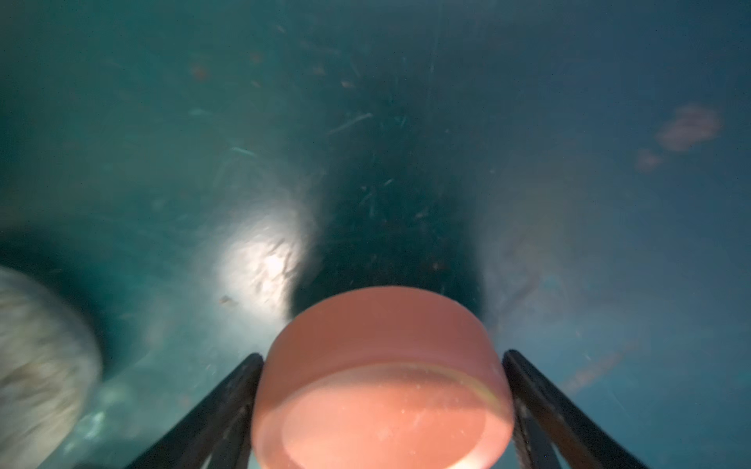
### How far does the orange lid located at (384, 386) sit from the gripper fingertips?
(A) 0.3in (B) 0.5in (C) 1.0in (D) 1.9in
(C)

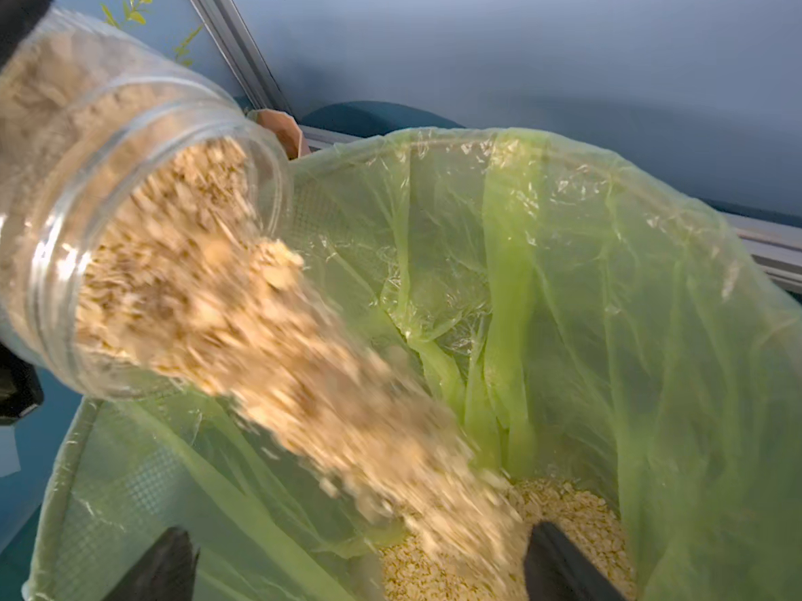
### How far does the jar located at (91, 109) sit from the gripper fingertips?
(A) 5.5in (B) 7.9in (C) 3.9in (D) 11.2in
(C)

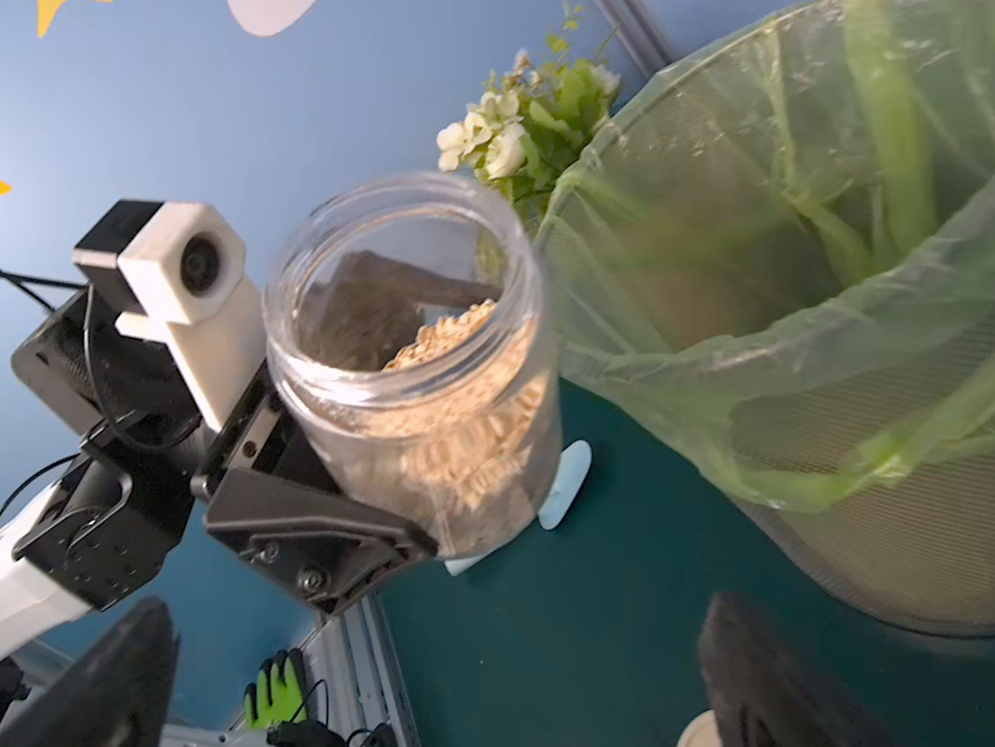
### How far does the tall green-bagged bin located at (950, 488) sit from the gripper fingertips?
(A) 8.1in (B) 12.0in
(B)

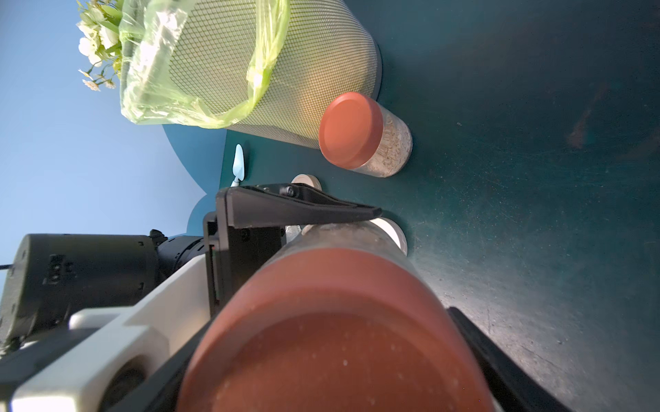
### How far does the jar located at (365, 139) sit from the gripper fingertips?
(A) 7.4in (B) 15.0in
(A)

